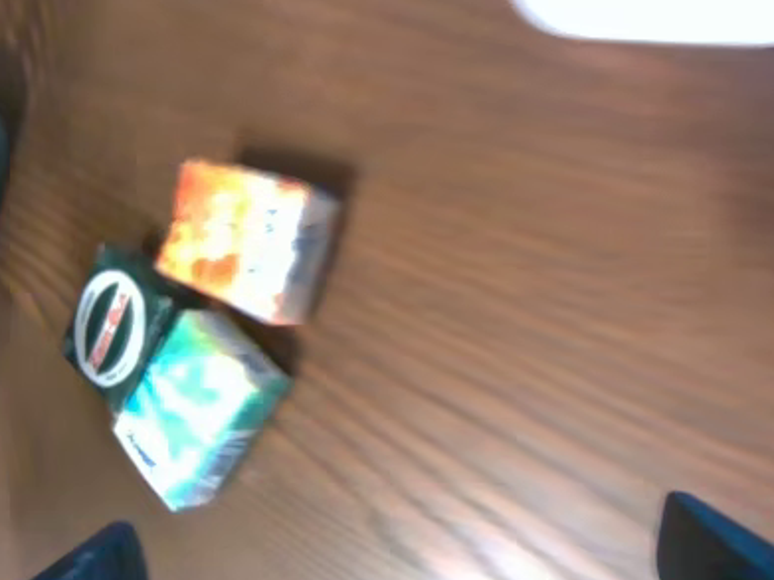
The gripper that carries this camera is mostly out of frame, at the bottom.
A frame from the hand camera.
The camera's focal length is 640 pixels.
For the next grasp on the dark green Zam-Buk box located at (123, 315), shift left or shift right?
Left, I think.
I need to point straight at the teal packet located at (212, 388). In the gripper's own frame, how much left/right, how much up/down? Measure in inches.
To line the gripper up with the teal packet located at (212, 388) in its own frame, it should move 2.8 inches to the left and 2.4 inches down.
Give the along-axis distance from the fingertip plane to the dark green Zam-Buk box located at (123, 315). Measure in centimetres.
Around 20.4 centimetres to go.
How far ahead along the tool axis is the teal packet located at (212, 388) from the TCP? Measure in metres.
0.158 metres or so.
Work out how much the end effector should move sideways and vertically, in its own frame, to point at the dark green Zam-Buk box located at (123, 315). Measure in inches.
The in-plane displacement from the gripper axis to the dark green Zam-Buk box located at (123, 315) amounts to 4.9 inches to the left and 1.9 inches down.
